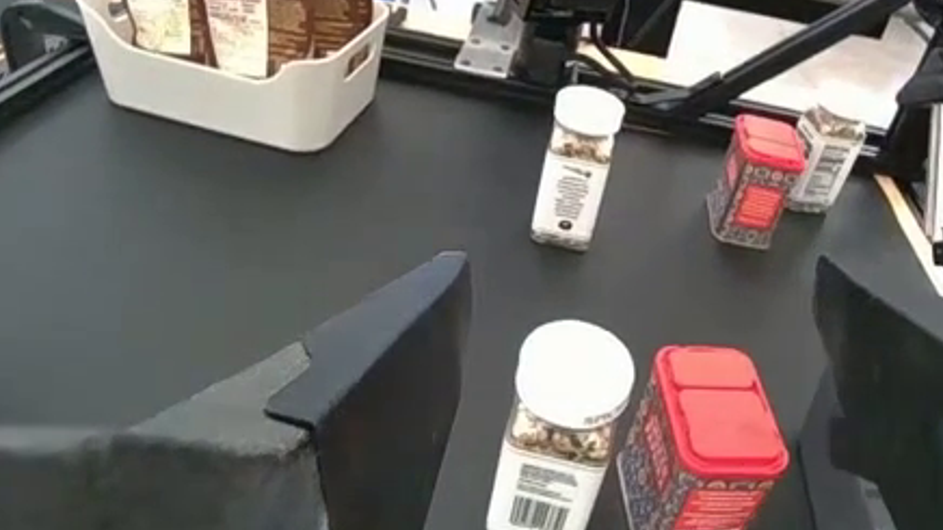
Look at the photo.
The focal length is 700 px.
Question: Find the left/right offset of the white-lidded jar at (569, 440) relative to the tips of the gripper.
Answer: Left by 13 mm

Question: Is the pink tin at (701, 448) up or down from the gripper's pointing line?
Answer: Down

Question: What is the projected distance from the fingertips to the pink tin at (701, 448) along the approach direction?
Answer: 129 mm

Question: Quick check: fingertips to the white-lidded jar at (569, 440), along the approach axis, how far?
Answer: 118 mm

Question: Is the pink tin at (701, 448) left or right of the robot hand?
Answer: Right

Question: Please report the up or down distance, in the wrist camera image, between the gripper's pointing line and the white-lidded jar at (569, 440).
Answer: Down by 129 mm

